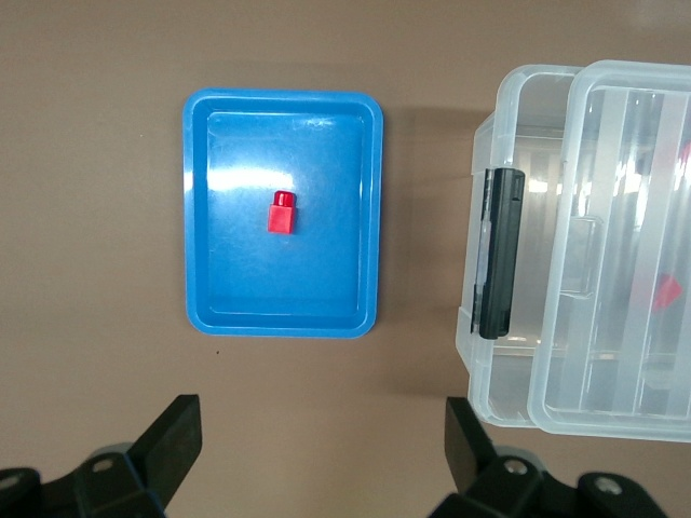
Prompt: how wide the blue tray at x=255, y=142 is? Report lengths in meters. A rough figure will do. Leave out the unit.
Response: 0.26

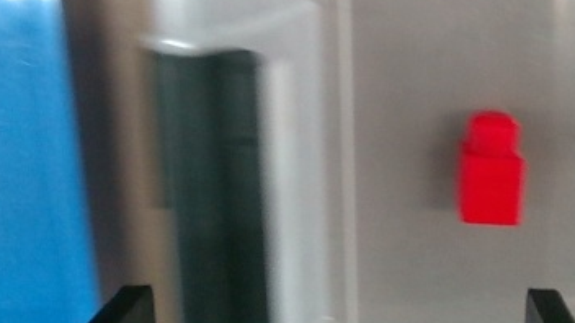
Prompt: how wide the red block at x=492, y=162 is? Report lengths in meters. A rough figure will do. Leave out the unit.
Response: 0.03

